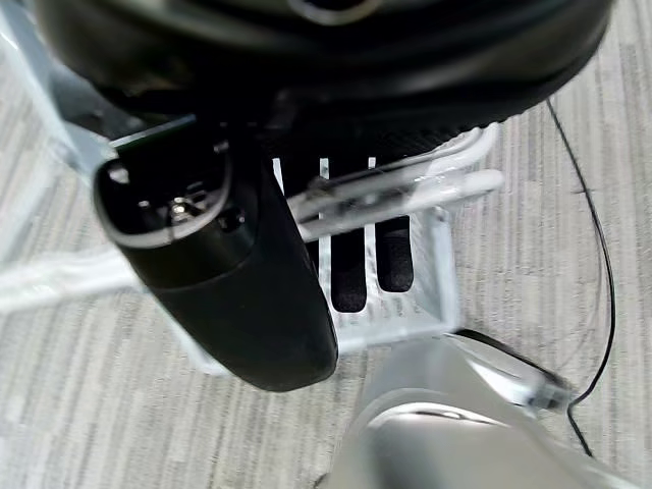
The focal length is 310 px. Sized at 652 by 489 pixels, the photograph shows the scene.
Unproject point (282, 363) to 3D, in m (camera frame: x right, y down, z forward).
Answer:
(-0.010, 0.026, 0.073)

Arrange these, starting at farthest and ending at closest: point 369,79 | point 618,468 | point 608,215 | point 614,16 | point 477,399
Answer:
point 614,16
point 608,215
point 618,468
point 477,399
point 369,79

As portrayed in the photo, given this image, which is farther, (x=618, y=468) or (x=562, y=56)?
(x=618, y=468)

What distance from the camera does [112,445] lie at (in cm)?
63.8

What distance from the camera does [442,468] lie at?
190mm

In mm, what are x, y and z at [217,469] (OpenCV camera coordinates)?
(-211, 416, 597)

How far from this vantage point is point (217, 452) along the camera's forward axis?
604 mm

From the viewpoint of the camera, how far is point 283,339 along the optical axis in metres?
0.068

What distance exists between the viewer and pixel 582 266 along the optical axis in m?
0.607

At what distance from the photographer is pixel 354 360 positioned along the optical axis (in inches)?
23.97

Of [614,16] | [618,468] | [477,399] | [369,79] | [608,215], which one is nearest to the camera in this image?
[369,79]

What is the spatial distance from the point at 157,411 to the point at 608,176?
1067 millimetres

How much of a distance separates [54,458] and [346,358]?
26.24 inches

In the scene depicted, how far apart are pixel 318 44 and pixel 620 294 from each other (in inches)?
31.08

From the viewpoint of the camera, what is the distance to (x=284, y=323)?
0.065 meters

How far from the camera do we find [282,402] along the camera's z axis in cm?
60.9

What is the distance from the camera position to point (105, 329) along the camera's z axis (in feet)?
2.309

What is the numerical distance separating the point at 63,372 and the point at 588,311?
1108 millimetres

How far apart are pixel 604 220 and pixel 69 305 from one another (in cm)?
119.7

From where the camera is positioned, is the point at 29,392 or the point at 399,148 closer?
the point at 399,148

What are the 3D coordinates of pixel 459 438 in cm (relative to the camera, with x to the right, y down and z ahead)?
(9.4, 12.9, 21.6)

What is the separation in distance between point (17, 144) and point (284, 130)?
124.7 centimetres
